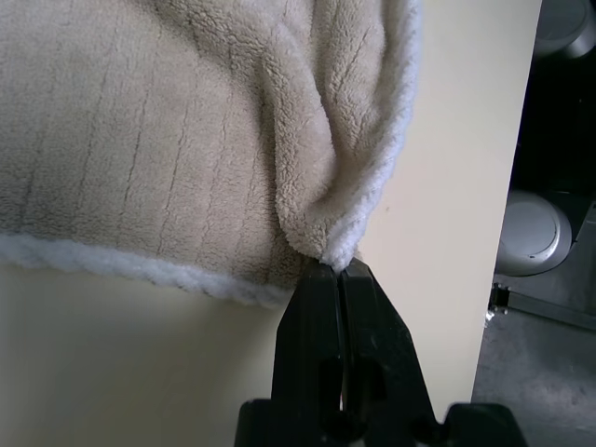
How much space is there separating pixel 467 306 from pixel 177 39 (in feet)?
0.57

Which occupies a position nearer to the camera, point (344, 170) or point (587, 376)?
point (344, 170)

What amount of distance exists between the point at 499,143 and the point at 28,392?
0.23 m

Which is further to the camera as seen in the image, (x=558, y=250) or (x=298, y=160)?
(x=558, y=250)

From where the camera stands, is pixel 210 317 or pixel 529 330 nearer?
pixel 210 317

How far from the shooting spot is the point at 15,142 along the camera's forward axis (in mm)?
113

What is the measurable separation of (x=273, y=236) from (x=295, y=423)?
0.09 meters

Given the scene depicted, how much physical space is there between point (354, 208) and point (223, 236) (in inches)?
2.11

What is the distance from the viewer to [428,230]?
0.570ft

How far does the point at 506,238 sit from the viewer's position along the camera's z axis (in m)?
0.37

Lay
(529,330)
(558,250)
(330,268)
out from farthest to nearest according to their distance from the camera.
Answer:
(529,330) > (558,250) > (330,268)

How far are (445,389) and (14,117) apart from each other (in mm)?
208

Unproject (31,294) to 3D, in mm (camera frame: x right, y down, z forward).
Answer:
(-85, 21, 116)

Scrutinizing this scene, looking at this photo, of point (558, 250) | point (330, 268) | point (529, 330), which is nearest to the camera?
point (330, 268)

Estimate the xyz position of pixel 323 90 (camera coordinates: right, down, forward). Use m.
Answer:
(0.009, -0.048, 0.125)

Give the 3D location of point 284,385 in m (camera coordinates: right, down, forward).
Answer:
(-0.003, 0.030, 0.071)

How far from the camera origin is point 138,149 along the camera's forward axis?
12.7 cm

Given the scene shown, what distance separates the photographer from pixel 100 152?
122 mm

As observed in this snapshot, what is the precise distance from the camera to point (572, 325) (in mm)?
1181

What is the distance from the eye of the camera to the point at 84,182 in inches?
4.75

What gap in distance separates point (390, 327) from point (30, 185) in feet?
0.38

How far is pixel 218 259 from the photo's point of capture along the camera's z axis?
138 millimetres

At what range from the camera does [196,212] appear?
0.441ft
